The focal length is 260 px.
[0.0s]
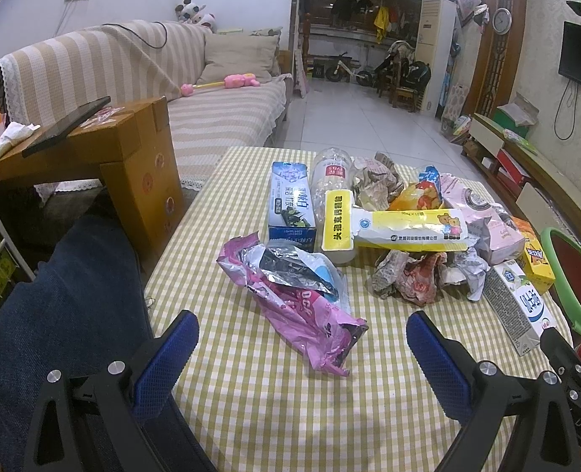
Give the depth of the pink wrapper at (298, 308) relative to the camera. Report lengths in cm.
The camera's distance to the pink wrapper at (298, 308) comes out to 19.9 centimetres.
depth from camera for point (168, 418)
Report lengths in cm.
Measured from the camera, point (168, 418) is 13.3 centimetres away.
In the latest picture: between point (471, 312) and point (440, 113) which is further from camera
Between point (440, 113) and point (471, 312), the one that lies farther from the camera is point (440, 113).
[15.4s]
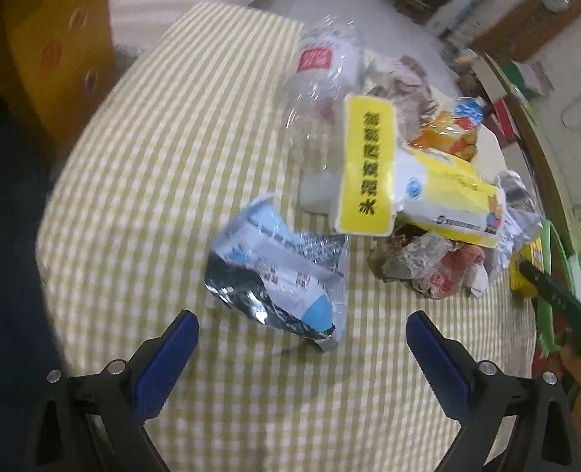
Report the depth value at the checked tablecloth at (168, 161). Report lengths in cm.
The distance from the camera to the checked tablecloth at (168, 161) is 14.8 centimetres.
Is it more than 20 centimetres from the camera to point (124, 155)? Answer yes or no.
No
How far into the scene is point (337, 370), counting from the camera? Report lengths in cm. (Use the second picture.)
Seen from the camera, point (337, 370) lies at a depth of 14.0 centimetres.
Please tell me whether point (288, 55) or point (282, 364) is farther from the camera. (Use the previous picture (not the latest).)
Of point (288, 55) and point (282, 364), the one sitting further away is point (288, 55).
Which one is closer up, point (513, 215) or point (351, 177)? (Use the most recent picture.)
Of point (513, 215) and point (351, 177), the one in front from the camera's view is point (351, 177).
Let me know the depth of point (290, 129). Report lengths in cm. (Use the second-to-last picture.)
The camera's distance to point (290, 129) comes out to 173.6 centimetres.
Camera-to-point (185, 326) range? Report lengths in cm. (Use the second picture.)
Seen from the camera, point (185, 326) lies at a depth of 9.6 centimetres.
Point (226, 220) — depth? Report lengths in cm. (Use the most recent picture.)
Relative to the camera, point (226, 220) sits at a depth of 14.8 centimetres.
